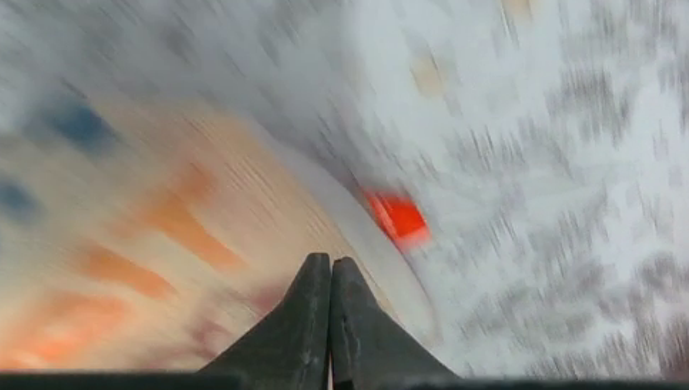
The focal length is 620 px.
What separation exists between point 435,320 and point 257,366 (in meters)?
0.171

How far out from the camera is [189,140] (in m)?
0.190

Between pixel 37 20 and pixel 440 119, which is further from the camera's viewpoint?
pixel 440 119

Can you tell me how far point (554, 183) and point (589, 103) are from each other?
0.032 m

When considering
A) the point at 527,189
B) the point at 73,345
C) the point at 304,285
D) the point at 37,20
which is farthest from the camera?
the point at 527,189

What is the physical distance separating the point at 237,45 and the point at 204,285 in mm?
79

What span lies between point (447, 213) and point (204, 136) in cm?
9.3

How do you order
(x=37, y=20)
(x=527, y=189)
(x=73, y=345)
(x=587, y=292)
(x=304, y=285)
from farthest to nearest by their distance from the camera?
(x=587, y=292), (x=527, y=189), (x=73, y=345), (x=37, y=20), (x=304, y=285)

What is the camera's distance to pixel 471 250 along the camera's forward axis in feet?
0.773

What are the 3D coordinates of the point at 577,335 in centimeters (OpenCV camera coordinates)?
(9.7, 5.8, 25.9)

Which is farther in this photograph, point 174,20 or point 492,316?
point 492,316

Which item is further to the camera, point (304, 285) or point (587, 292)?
point (587, 292)

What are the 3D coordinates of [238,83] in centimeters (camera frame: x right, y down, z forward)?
(-3.4, -3.6, 19.9)

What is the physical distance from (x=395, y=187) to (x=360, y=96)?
3.6 cm

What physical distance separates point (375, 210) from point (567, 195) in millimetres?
74

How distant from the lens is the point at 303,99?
20.4 centimetres

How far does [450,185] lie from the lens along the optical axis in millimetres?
225

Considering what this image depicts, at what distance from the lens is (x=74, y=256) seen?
0.193 meters

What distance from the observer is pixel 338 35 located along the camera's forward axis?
0.653 ft

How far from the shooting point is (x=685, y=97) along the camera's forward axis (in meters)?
0.230

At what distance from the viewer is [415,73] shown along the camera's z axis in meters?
0.208

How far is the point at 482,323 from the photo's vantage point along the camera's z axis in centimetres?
24.9

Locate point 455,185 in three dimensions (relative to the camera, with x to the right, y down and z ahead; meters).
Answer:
(0.040, -0.004, 0.225)
